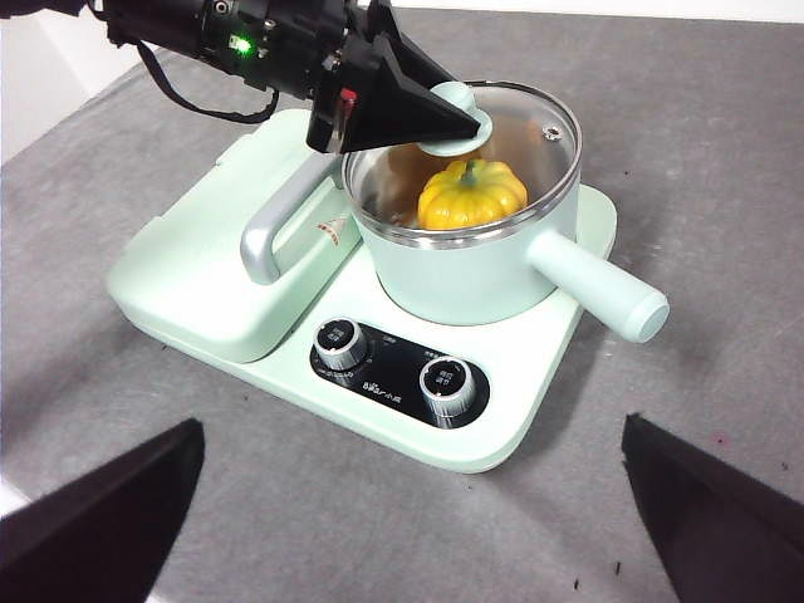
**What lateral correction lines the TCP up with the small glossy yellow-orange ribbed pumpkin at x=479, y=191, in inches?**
right 1.8 in

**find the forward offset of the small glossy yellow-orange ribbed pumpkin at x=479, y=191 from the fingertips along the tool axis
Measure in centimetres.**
29.4 cm

